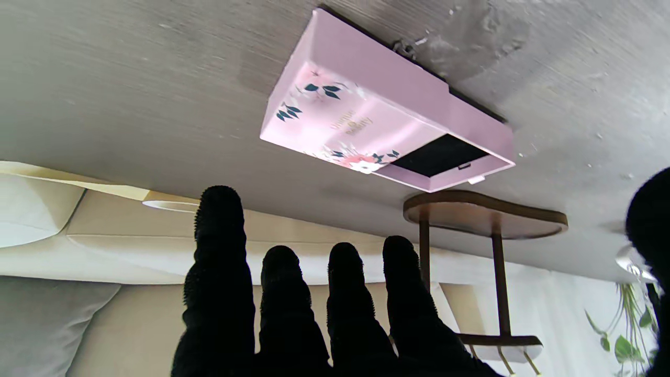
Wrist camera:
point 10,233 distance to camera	40.7 cm.
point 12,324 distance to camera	35.5 cm.
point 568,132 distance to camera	21.4 cm.
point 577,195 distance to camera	31.8 cm.
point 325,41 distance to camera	14.2 cm.
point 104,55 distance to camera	18.6 cm.
